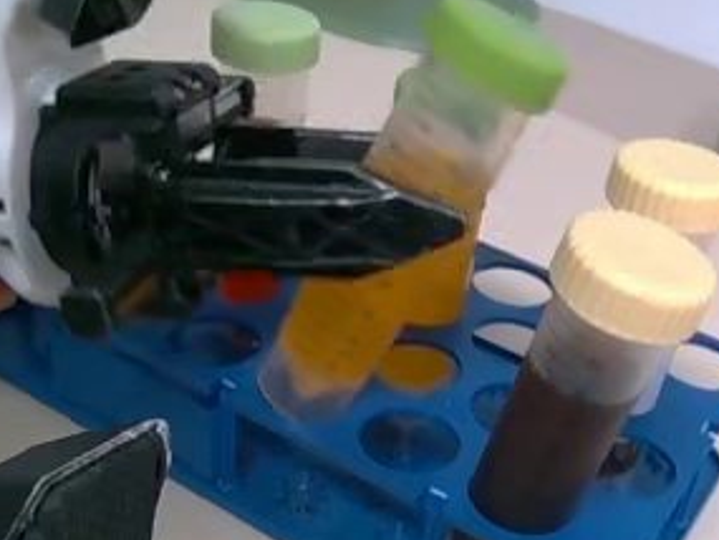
Depth reading at the spot at pixel <29, 516>? In cm, please. Reply in plain English. Maybe 7.4 cm.
How far is the spot at pixel <684, 510> to the spot at pixel <425, 152>? In cm, please. Reply in plain English. Straight line: 14.6 cm.
How far back from the lens is the spot at pixel <334, 268>? In cm, please. Reply in plain English. It's roughly 25.3 cm from the lens.
